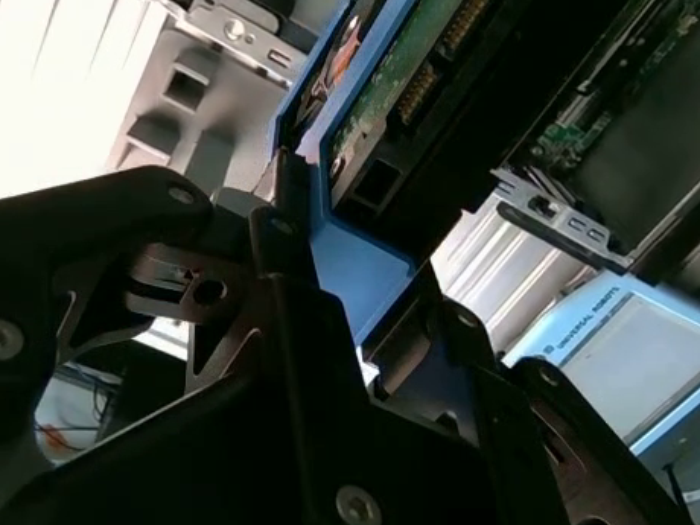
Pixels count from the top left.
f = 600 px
The camera sees the disk at 423,44 at a depth of 12.5 cm.
The camera sees the spot at 303,8 at a depth of 30.9 cm.
From where the picture was taken, the spot at 151,470 is about 6.4 cm away.
From the lens, the spot at 19,309 is about 7.0 cm away.
The depth at the spot at 341,402 is 7.9 cm.
